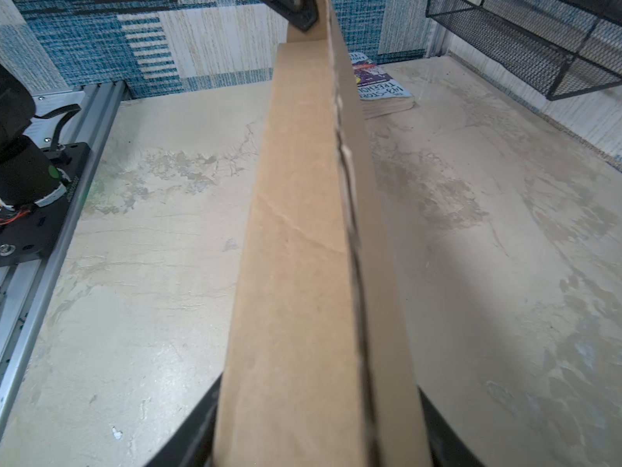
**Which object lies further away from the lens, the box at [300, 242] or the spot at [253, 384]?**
The box at [300, 242]

